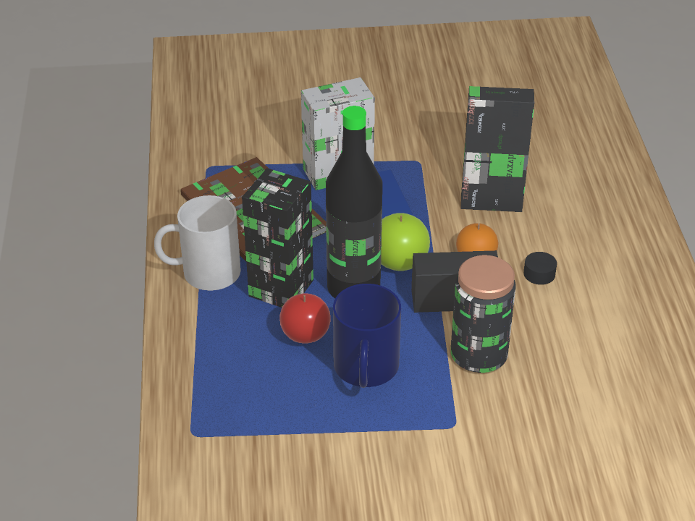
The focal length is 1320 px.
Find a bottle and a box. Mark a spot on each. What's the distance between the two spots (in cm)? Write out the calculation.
Bottle: pixel (353, 210), depth ≈ 174.2 cm
Box: pixel (278, 236), depth ≈ 176.1 cm
Gap in the image plane ≈ 10.6 cm
Depth gap = 176.1 - 174.2 = 1.9 cm
Straight-line distance = sqrt(gap in the image plane^2 + depth gap^2) = sqrt(10.6^2 + 1.9^2) = 10.8 cm
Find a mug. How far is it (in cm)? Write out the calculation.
Pixel: (366, 347)
Opposite edges: (367, 284), (367, 386)
Apparent size = 386 - 284 = 102 px
Real size ≈ 13.9 cm
Depth = focal length * real size / apparent size = 1320 * 13.9 / 102 = 179.9 cm
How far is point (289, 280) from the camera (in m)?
1.806
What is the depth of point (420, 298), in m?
1.823
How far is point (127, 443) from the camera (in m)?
2.454
